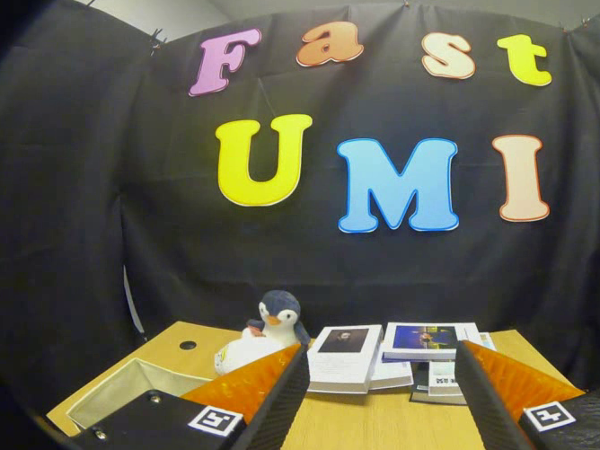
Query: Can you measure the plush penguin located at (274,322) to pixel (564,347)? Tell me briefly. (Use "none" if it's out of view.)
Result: 92 centimeters or so.
